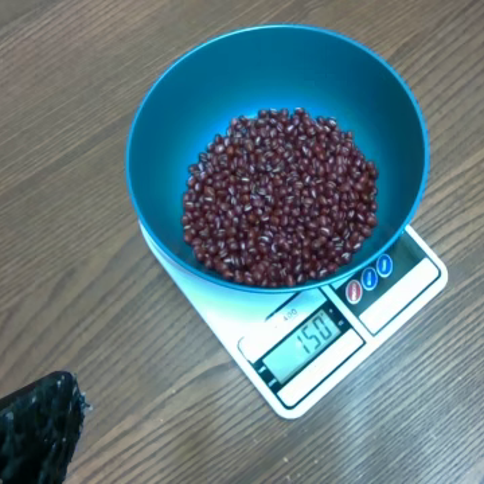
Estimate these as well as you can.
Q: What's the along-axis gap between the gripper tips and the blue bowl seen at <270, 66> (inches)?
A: 9.4 in
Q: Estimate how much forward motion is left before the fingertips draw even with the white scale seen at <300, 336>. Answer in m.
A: 0.164 m
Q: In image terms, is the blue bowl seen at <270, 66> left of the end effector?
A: yes
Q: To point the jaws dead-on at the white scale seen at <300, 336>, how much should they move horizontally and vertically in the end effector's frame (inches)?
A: 0.2 in right, 4.4 in down
